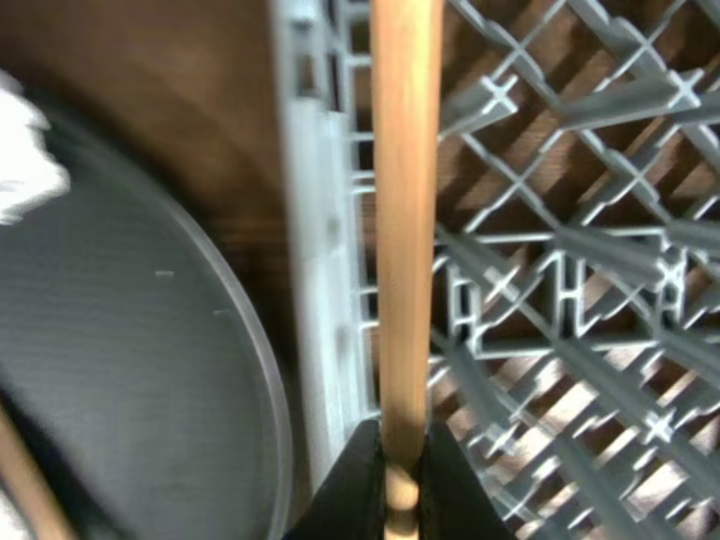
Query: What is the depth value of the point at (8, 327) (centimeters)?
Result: 24 cm, roughly.
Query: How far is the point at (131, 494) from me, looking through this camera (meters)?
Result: Roughly 0.26 m.
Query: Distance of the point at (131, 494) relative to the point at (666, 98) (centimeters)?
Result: It's about 30 cm.
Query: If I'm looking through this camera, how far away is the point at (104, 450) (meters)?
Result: The camera is 0.26 m from the point at (104, 450).
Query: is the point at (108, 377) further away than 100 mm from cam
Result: yes
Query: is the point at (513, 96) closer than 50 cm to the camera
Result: yes
